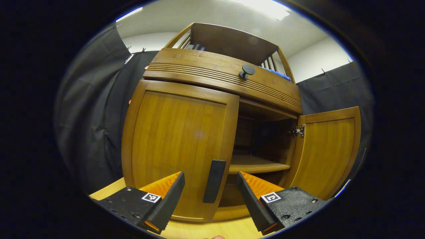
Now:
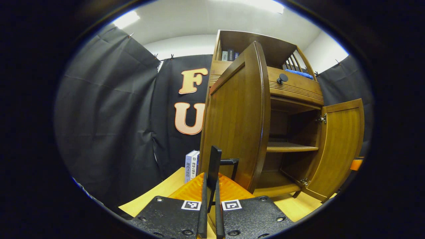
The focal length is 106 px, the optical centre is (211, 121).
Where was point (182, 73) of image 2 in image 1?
[146, 67]
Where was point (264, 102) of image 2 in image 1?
moved
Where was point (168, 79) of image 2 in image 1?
[131, 72]
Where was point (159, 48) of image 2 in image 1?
[138, 42]
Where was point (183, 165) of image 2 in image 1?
hidden
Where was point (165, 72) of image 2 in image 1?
[131, 65]
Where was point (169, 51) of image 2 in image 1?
[145, 45]
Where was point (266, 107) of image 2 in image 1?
moved
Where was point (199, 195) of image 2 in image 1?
on the gripper
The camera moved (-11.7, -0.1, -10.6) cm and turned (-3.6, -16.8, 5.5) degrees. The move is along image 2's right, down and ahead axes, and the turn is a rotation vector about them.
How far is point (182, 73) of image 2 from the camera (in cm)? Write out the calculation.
Same point in image 1: (146, 67)
Lens distortion: too large to triangulate
Depth by eye ~ 87.6 cm
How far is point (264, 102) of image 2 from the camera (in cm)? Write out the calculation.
Same point in image 1: it moved, so can't triangulate
Depth by eye ~ 11.0 cm
